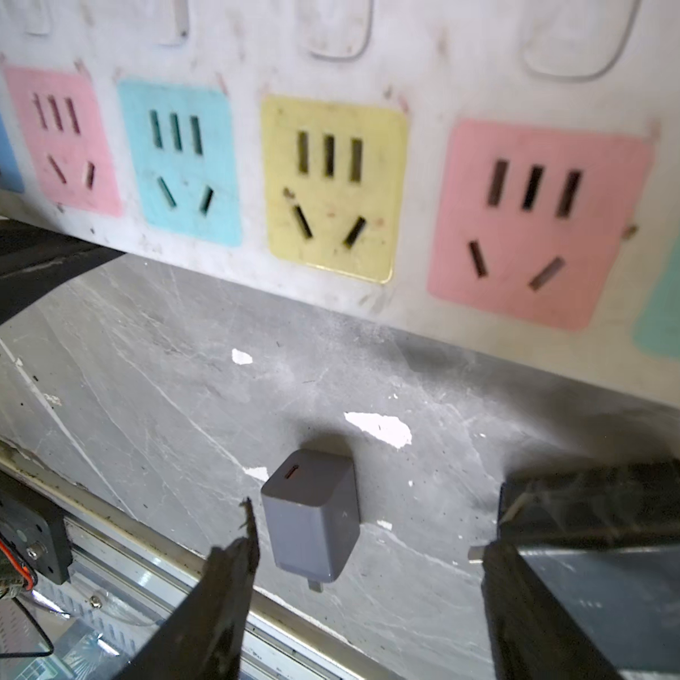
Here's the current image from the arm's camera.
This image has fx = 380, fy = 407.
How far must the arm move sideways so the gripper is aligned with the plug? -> 0.018 m left.
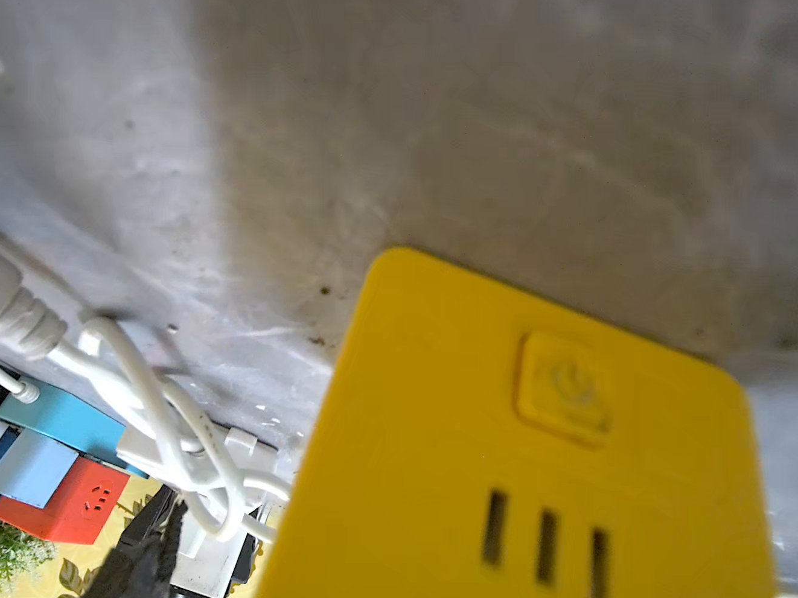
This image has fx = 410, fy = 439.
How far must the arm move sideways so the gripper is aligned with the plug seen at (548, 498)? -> 0.023 m right.
